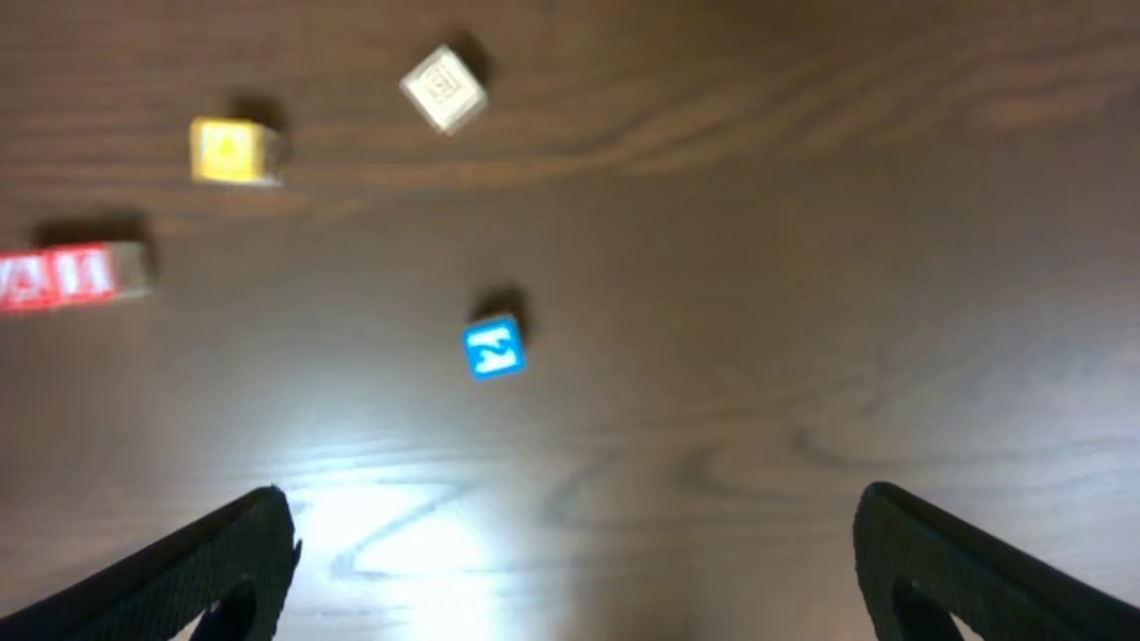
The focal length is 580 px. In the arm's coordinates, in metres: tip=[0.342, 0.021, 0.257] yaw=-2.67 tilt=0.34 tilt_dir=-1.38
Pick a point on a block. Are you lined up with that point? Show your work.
Block: at (440, 86)
Going straight down, the gripper lands at: (524, 332)
Gap right in the image ≈ -0.046 m
Gap up in the image ≈ 0.138 m
Image right, in the arm's axes = (cos(yaw), sin(yaw)) = (cos(-2.67), sin(-2.67)) = (-0.891, -0.454)
Image up, in the arm's axes = (-sin(yaw), cos(yaw)) = (0.454, -0.891)
Move = gap right · image right + gap up · image up = -0.046 · (-0.891, -0.454) + 0.138 · (0.454, -0.891) = (0.104, -0.102) m
New position = tip + move = (0.342, 0.021) + (0.104, -0.102) = (0.446, -0.081) m
Distance to move = √(0.104² + (-0.102)²) = 0.146 m
Lined up (within 0.02 m)? 0.146 ≥ 0.02, so no
